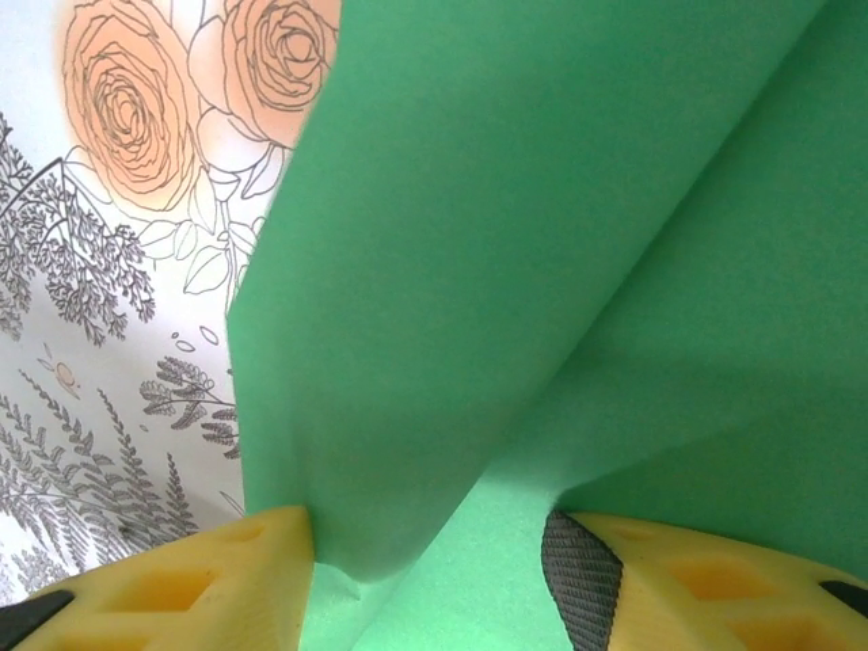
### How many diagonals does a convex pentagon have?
A convex pentagon has five diagonals.

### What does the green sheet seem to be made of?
It seems to be made of paper.

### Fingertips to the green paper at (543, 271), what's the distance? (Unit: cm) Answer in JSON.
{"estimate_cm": 5.1}

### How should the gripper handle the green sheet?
It should pinch it gently and move slowly so that it doesn't crease or tear.

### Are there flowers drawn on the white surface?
Yes, there are flowers drawn on it.

